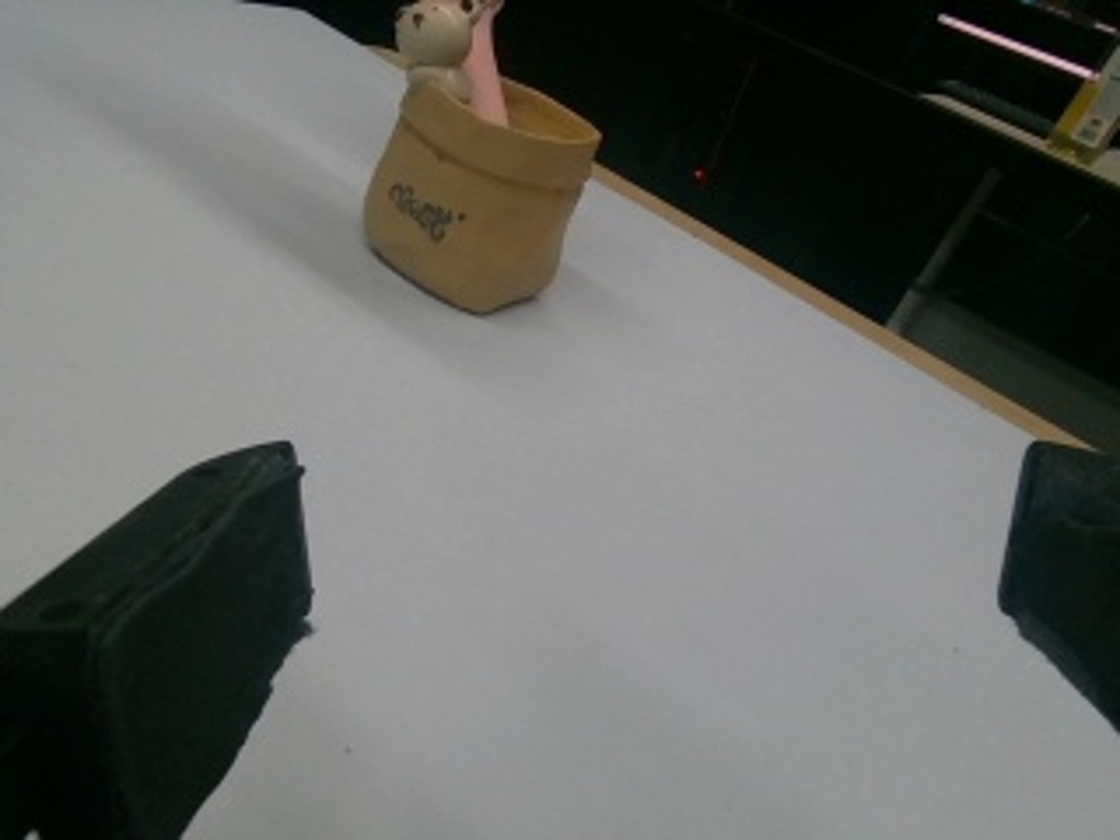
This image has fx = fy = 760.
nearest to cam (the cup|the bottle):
The cup
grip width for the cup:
0.08 metres
